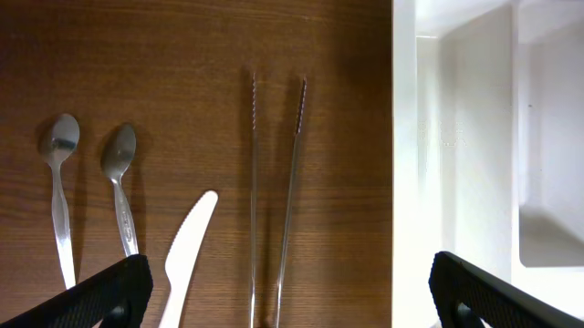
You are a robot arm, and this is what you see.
Checking: how far is the metal spoon at (x=116, y=158) from my camera right now?
Close to 23 cm.

What's the depth to the white knife at (x=183, y=251)?
Approximately 24 cm.

lateral offset of the metal spoon at (x=116, y=158) from the gripper fingers?
14 cm to the left to line up with the metal spoon at (x=116, y=158).

